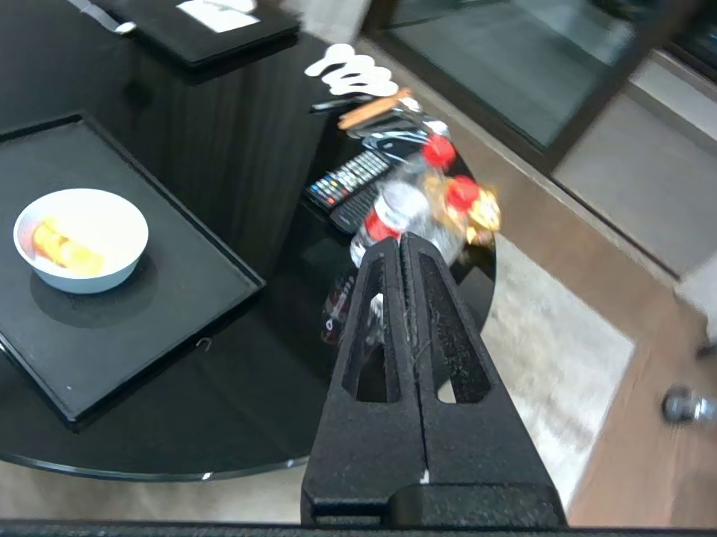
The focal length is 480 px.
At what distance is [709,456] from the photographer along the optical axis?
1.30m

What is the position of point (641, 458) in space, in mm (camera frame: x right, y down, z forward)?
(722, 486, 1210)

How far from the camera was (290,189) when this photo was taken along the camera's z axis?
0.73 metres

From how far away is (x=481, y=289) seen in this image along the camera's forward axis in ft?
2.38

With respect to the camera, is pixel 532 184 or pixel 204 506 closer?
pixel 204 506

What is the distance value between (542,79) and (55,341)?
5.983ft

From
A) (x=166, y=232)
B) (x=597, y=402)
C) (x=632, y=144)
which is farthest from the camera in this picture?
(x=632, y=144)

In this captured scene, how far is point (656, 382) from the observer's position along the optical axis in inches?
55.64

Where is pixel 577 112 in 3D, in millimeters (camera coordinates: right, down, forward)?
(797, -567, 1736)

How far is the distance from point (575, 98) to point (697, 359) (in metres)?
0.99

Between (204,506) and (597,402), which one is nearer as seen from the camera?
(204,506)

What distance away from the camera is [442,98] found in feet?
6.64

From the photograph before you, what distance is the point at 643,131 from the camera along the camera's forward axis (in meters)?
2.15

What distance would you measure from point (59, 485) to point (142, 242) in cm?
51.4

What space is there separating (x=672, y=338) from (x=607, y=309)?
257 mm

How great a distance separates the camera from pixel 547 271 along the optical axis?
155.9 cm

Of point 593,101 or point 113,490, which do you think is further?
point 593,101

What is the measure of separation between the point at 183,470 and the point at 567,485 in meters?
0.96

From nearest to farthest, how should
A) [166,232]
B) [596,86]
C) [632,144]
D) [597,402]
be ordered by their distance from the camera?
1. [166,232]
2. [597,402]
3. [596,86]
4. [632,144]

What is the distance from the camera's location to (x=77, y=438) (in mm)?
420

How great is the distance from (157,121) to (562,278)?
4.305 ft

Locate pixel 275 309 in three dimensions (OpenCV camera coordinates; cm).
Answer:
(-9.9, 4.9, 57.8)

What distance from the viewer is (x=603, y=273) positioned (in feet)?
5.48
